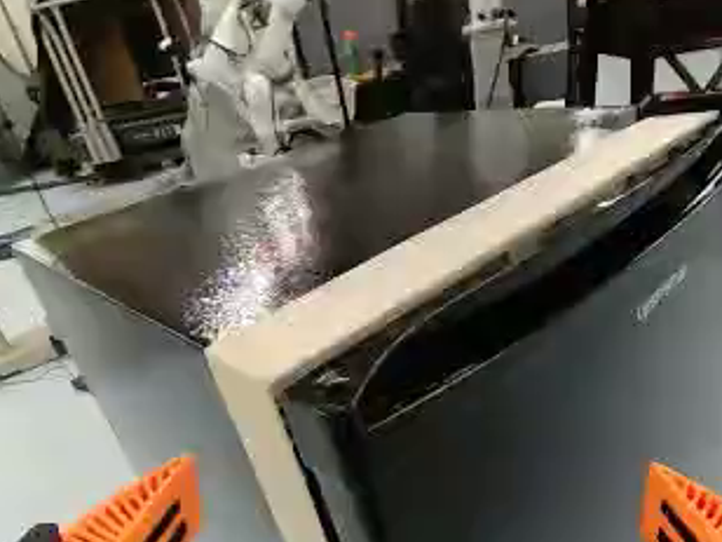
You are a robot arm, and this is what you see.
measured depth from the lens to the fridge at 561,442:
10.9 inches
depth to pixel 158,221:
18.0 inches
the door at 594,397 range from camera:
11.4 inches
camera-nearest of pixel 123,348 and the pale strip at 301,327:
the pale strip at 301,327
